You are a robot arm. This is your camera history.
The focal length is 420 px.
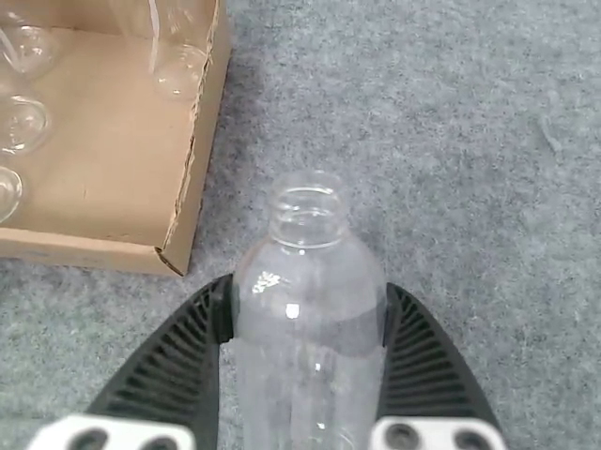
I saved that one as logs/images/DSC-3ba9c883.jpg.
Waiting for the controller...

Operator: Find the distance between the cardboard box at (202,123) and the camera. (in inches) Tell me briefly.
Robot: Depth: 8.9 inches.
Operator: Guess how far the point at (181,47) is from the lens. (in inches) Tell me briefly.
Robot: About 11.4 inches.
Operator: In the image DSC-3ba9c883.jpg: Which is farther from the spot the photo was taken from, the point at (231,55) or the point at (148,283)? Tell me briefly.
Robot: It's the point at (231,55).
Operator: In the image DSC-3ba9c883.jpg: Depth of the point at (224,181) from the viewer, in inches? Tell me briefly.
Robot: It's about 10.4 inches away.
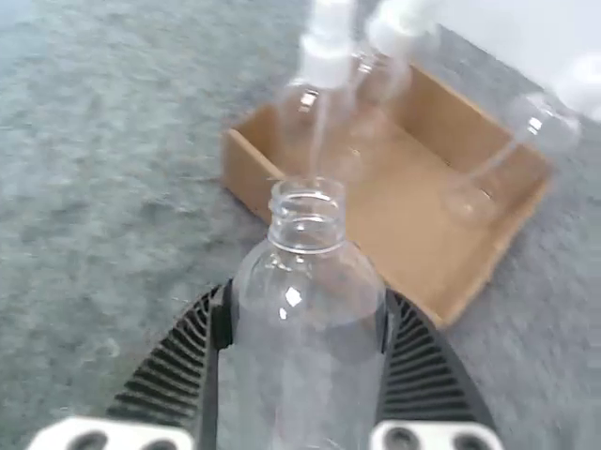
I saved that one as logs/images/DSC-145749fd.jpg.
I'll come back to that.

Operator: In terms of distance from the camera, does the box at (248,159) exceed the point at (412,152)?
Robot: no
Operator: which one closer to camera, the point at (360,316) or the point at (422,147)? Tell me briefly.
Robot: Pretty sure it's the point at (360,316).
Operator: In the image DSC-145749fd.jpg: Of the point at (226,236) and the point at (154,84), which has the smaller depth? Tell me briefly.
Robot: Going with the point at (226,236).
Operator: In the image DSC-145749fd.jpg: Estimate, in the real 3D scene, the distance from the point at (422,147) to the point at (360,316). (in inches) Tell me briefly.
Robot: Straight line: 10.8 inches.
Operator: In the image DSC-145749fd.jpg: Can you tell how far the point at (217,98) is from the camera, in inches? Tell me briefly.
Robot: I'd estimate 13.9 inches.
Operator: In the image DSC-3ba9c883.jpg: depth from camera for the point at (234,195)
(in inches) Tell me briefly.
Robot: 10.2 inches or so.
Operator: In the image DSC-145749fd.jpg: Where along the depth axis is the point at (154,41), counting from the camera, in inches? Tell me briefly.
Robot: I'd estimate 14.9 inches.
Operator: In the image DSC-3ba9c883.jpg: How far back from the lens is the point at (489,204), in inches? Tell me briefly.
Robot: 10.4 inches or so.
